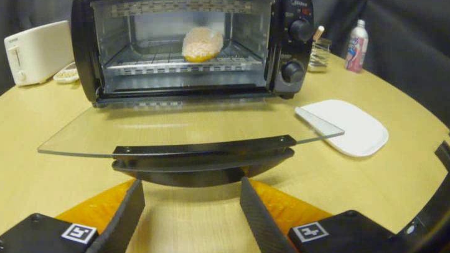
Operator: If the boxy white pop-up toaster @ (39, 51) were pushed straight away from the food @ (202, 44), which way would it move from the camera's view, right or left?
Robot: left
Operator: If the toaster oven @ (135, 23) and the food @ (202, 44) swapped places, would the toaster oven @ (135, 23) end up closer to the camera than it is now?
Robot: yes
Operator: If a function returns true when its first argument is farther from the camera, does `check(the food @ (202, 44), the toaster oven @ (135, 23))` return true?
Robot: no
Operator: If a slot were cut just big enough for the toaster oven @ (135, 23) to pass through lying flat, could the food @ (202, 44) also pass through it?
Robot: yes
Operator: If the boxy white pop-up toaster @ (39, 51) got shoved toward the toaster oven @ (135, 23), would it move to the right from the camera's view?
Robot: yes
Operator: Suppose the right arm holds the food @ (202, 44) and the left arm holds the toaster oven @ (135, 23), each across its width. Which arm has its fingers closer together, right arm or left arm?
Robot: right arm
